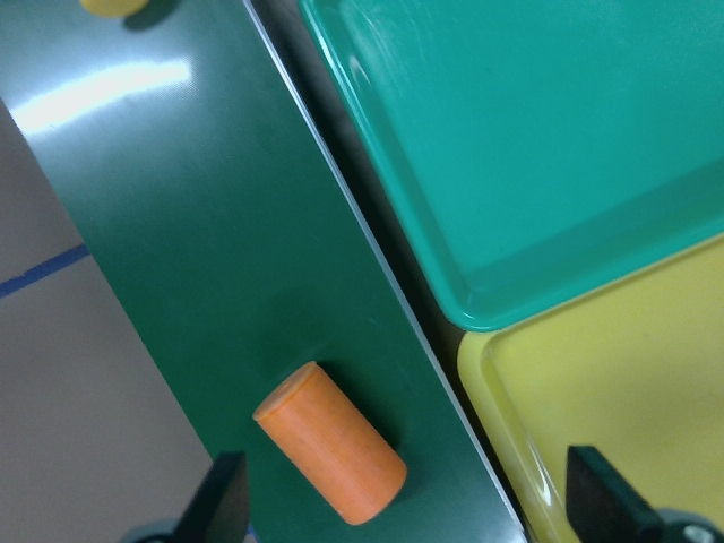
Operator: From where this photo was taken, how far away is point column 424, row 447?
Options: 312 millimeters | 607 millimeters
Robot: 312 millimeters
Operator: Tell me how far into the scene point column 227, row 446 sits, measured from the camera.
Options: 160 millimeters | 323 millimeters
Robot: 323 millimeters
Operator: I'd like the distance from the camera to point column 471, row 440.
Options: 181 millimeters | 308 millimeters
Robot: 308 millimeters
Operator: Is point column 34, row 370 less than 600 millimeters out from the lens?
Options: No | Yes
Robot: Yes
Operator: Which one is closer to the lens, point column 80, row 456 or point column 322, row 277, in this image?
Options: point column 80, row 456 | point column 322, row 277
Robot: point column 322, row 277
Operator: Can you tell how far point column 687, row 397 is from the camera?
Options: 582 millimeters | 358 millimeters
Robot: 358 millimeters
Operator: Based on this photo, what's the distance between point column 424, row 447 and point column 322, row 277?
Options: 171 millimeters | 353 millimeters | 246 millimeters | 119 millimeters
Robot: 119 millimeters
